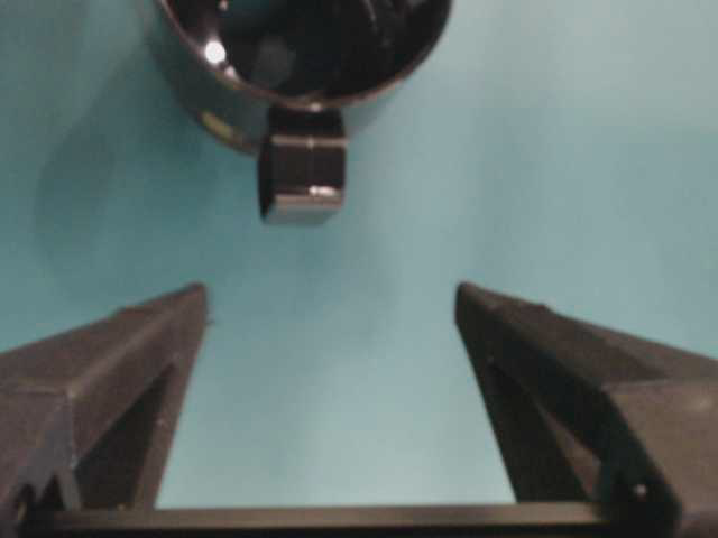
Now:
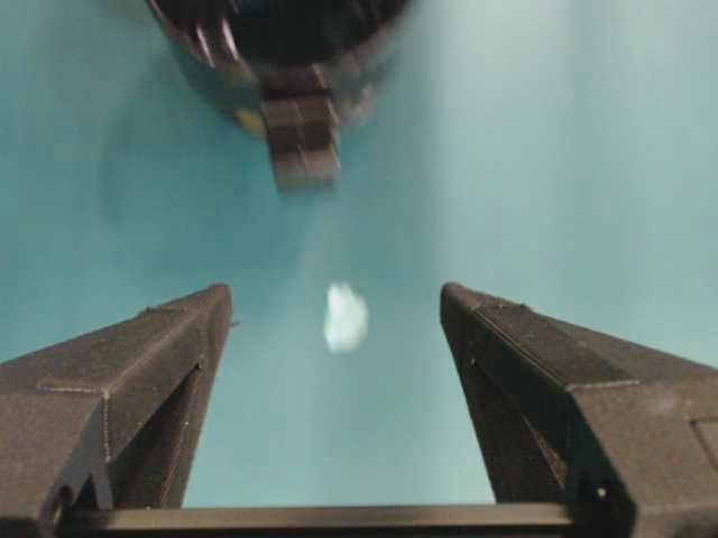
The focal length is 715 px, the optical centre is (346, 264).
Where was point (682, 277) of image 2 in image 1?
[589, 98]
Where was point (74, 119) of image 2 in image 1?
out of view
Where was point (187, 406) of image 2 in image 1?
on the gripper
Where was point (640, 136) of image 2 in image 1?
out of view
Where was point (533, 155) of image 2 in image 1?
out of view
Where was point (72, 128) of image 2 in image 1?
out of view
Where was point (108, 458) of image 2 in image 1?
on the gripper
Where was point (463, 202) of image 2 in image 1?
out of view
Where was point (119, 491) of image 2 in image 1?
on the gripper
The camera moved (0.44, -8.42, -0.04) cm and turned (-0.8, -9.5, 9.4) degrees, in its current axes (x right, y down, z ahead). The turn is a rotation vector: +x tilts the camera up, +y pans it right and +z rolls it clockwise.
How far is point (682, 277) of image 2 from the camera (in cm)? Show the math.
In image 1: (589, 98)
Lens distortion: small
Corrected for the turn = (589, 98) rotated by (0.8, 9.5, -9.4) degrees = (696, 25)
Disparity in y = 25 − 277 = -252 px
Pixels from centre = 25 − 264 = -239 px
Depth = (focal length × move down − pixels from centre × move ahead) / disparity = (715 × (-8.42) − (-239) × (-0.04)) / (-252) = (-6020.3 − 9.56) / (-252) = -6029.86 / (-252) = 23.9 cm
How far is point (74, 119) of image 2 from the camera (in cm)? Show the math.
In image 1: out of view, so can't triangulate
Depth ≈ 23.7 cm
